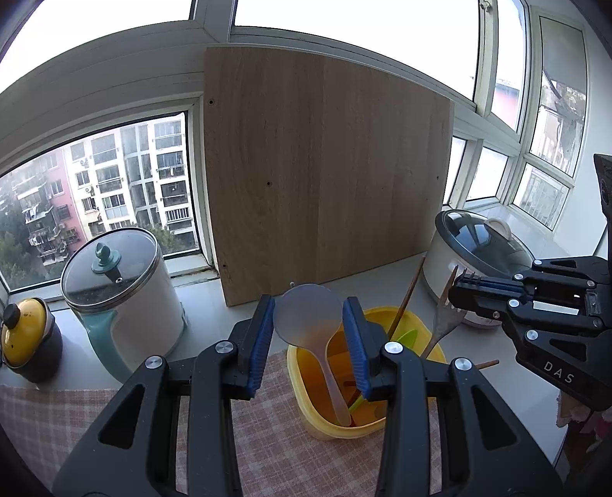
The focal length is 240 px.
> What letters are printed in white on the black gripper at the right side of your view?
DAS
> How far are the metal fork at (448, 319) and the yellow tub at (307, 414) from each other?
12.5 centimeters
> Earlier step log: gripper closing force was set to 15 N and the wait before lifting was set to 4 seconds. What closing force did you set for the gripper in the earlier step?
15 N
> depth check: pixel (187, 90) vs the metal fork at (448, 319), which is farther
Pixel (187, 90)
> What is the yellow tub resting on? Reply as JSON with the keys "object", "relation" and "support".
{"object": "yellow tub", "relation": "on", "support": "checked cloth"}
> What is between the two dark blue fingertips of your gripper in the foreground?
A pale, translucent spoon or ladle
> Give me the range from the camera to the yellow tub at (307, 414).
15.0 centimeters
